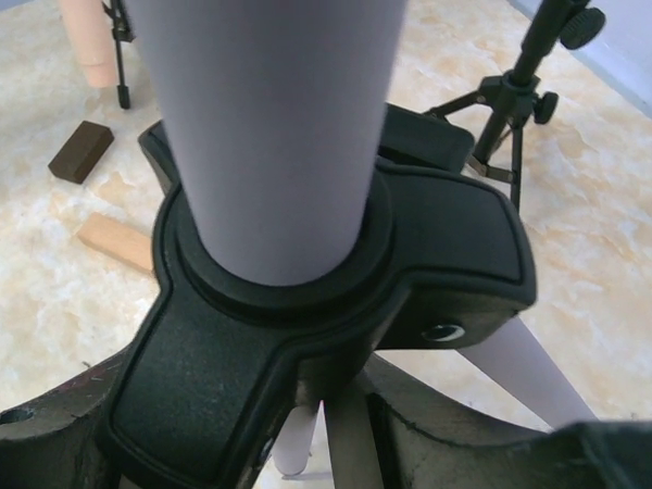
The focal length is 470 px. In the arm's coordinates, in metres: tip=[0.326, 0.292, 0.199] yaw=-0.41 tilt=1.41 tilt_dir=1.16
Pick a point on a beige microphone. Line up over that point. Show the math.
Beige microphone: pixel (85, 38)
Where the gripper would land: (265, 439)
Offset right in the picture ≈ -0.135 m
Offset up in the picture ≈ 0.277 m
Picture right, in the arm's axes = (cos(yaw), sin(yaw)) = (cos(-0.41), sin(-0.41)) = (0.917, -0.399)
Picture up, in the arm's axes = (-sin(yaw), cos(yaw)) = (0.399, 0.917)
Move = offset right * picture right + offset up * picture up = -0.135 * (0.917, -0.399) + 0.277 * (0.399, 0.917) = (-0.013, 0.308) m
New position = tip + move = (0.326, 0.292) + (-0.013, 0.308) = (0.313, 0.600) m
Length of the move = sqrt((-0.013)^2 + 0.308^2) = 0.308 m
Lined up to begin with (within 0.02 m)? 0.308 >= 0.02, so no
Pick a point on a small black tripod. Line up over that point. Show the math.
Small black tripod: pixel (568, 27)
Where the gripper would land: (265, 439)
Offset right in the picture ≈ 0.177 m
Offset up in the picture ≈ 0.189 m
Picture right, in the arm's axes = (cos(yaw), sin(yaw)) = (cos(-0.41), sin(-0.41)) = (0.917, -0.399)
Picture up, in the arm's axes = (-sin(yaw), cos(yaw)) = (0.399, 0.917)
Move = offset right * picture right + offset up * picture up = 0.177 * (0.917, -0.399) + 0.189 * (0.399, 0.917) = (0.238, 0.103) m
New position = tip + move = (0.326, 0.292) + (0.238, 0.103) = (0.564, 0.395) m
Length of the move = sqrt(0.238^2 + 0.103^2) = 0.259 m
Lined up to begin with (within 0.02 m)? 0.259 >= 0.02, so no
